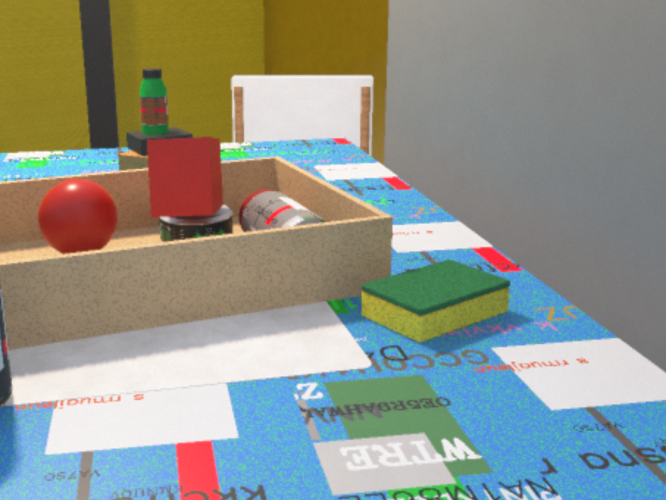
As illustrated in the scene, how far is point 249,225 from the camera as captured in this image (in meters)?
0.86

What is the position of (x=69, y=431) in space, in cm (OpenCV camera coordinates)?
(-17.8, 12.3, 53.1)

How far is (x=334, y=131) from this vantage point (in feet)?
7.90

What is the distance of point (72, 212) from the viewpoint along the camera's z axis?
79.3 centimetres

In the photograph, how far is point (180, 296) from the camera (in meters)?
0.69

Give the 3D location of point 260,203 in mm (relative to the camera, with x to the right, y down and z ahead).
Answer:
(-77, -50, 853)

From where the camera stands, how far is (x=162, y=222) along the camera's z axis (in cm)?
89.2

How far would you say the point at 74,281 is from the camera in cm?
65.0

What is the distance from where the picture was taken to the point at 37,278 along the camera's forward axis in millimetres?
636

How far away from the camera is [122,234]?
93.7 cm

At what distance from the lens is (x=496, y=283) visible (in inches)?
28.69
